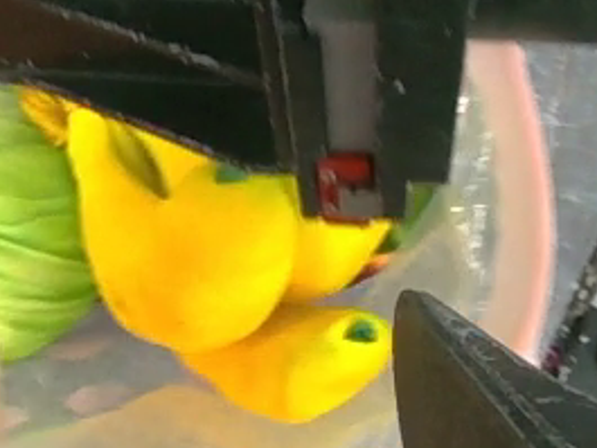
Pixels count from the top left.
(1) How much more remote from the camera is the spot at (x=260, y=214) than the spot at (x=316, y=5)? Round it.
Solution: 11 centimeters.
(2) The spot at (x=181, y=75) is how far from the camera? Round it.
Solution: 16 centimeters.
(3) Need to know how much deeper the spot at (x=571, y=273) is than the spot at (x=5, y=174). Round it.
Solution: 14 centimeters.
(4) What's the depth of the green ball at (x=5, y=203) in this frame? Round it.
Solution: 33 centimeters.
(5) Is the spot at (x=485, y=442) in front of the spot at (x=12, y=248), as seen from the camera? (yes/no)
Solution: Yes.
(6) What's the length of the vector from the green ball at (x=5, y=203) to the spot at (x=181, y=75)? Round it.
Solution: 19 centimeters.
